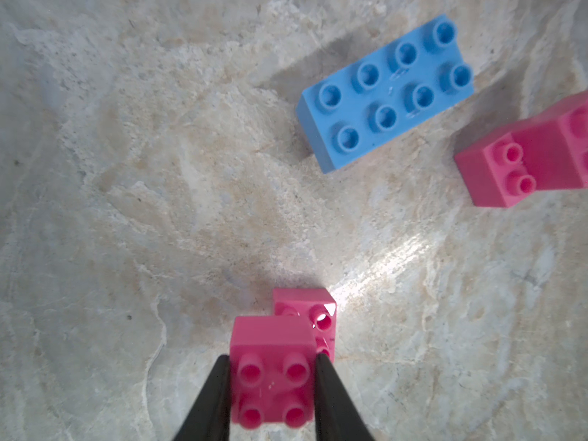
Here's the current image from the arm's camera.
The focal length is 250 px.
To bring the jaws onto the blue studded plastic brick at pixel x=412, y=79 vertically in the wrist view, the gripper should travel 91mm up.
Measured along the approach axis, the fingertips are short of the blue studded plastic brick at pixel x=412, y=79 by 49mm.
The gap from the gripper tips to the pink brick at pixel x=274, y=347 is around 13mm.
To bring the tool in line with the blue studded plastic brick at pixel x=412, y=79, nudge it right.
